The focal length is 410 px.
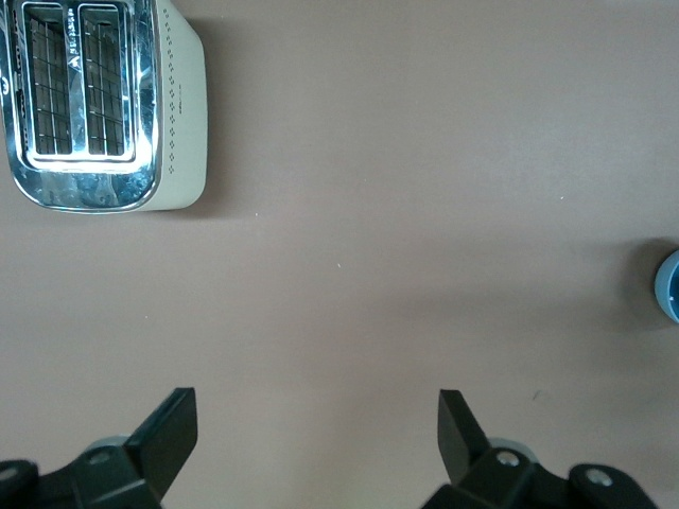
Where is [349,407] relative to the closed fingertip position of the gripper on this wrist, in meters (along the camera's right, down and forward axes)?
(0.021, 0.168, 0.470)

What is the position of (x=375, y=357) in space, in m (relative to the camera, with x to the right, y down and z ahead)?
(0.049, 0.150, 0.624)

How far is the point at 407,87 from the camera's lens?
0.569m

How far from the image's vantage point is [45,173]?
41.3cm

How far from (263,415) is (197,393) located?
0.346ft

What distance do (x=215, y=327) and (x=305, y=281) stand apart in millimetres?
150

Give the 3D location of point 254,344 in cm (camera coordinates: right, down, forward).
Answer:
(-13.3, 12.8, 61.7)

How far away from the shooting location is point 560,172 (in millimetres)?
591

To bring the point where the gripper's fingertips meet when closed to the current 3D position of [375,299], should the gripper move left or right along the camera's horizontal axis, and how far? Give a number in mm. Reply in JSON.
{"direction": "right", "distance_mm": 58}

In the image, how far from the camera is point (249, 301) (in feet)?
1.993

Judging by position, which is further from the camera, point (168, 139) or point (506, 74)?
point (506, 74)

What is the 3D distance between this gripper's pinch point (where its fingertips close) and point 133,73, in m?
0.391

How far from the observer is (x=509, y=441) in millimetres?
646

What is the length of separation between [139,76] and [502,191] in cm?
47.8

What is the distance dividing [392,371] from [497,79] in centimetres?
45.0

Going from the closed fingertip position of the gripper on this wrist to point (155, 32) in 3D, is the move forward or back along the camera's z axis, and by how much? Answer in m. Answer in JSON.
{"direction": "forward", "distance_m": 0.235}

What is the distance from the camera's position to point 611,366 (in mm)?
634

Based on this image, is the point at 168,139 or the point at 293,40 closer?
the point at 168,139

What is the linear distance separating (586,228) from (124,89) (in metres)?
0.621

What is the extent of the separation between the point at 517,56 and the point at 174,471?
0.632 metres

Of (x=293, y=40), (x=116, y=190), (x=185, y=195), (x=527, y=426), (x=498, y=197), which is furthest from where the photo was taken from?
(x=527, y=426)

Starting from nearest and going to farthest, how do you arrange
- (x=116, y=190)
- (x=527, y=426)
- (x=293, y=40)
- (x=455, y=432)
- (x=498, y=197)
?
(x=455, y=432)
(x=116, y=190)
(x=293, y=40)
(x=498, y=197)
(x=527, y=426)

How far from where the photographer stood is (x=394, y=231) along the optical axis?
0.597 metres

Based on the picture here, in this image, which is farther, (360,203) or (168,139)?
(360,203)

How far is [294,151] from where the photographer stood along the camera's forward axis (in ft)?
1.897

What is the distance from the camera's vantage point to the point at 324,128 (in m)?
0.575

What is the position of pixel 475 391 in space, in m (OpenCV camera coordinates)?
(0.206, 0.206, 0.635)
